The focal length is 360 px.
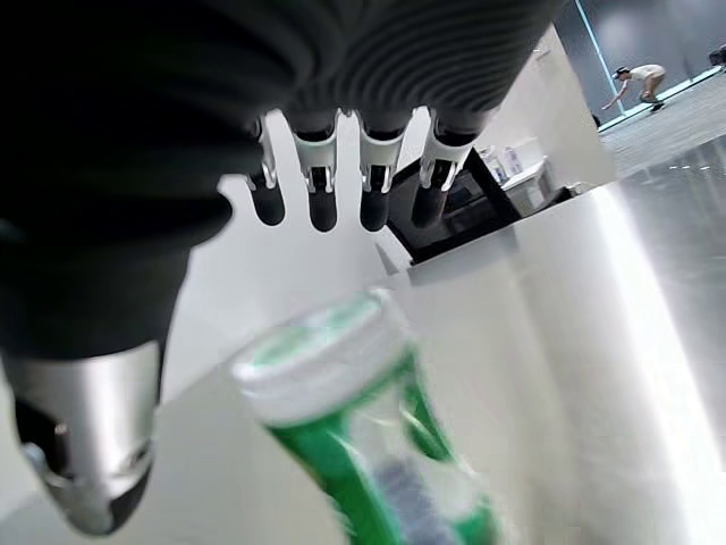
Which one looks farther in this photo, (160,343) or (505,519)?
(505,519)

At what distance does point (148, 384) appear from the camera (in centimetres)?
6.3

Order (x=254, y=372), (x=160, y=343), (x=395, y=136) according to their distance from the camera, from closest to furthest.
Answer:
(x=160, y=343)
(x=254, y=372)
(x=395, y=136)

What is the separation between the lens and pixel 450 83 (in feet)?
0.243

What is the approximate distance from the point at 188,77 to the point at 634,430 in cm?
21.8

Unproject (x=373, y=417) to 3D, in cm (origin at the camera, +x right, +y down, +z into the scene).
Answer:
(0.6, 2.8, 7.9)

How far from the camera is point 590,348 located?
0.224 metres

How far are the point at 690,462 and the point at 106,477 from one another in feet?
0.656

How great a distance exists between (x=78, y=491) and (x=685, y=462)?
203 mm

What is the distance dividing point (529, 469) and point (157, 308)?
0.629 feet

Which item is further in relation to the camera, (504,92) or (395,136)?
(395,136)

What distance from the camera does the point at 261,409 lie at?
0.082m

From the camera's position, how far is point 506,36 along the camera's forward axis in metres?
0.064

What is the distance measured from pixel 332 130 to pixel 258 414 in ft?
0.348

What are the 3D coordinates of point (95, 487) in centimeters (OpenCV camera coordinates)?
(-4.3, 3.4, 6.1)

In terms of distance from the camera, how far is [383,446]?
8.1 centimetres

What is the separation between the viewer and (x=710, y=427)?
14.8cm

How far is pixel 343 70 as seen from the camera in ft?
0.223

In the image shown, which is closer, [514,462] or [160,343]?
[160,343]

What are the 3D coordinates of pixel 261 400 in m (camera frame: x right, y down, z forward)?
(-0.019, 0.025, 0.082)

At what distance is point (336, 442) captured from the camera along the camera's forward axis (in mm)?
77

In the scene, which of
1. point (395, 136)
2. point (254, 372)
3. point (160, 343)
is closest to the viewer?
point (160, 343)

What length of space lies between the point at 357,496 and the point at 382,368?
0.097ft
